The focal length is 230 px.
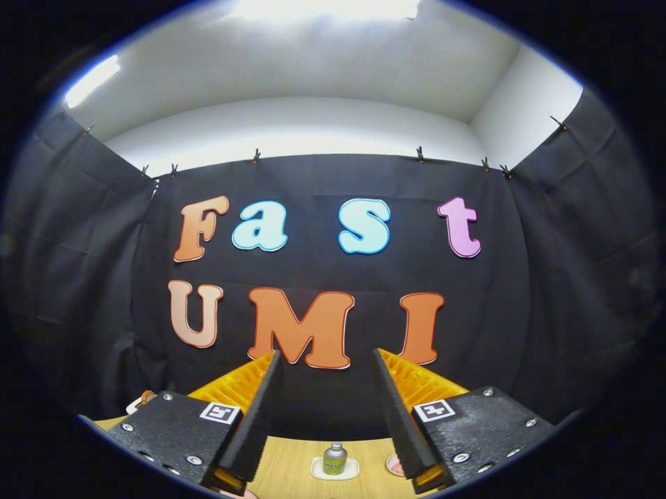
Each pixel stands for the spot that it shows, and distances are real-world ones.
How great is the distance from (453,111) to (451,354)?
114.10 inches

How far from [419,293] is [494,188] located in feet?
2.44

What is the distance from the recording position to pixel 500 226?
2.609ft

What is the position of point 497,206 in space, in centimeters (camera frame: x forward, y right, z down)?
(83.6, 76.3, -23.6)

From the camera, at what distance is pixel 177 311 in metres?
0.75

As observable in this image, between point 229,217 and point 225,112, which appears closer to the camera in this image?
point 229,217

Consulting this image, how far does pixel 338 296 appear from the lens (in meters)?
0.72

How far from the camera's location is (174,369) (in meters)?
0.69

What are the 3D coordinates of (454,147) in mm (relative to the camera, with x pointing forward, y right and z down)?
(1849, 1236, -1205)

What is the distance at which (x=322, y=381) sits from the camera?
636mm

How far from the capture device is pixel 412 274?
2.427 feet

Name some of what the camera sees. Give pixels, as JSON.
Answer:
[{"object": "white coaster", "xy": [352, 470]}, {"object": "wooden table", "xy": [295, 470]}]

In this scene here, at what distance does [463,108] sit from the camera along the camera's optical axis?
72.97 inches

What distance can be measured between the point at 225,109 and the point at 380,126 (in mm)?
1710

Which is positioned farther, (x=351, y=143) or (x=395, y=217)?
(x=351, y=143)

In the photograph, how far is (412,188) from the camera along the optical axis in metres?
0.89

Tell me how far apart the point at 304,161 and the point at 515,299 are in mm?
1156
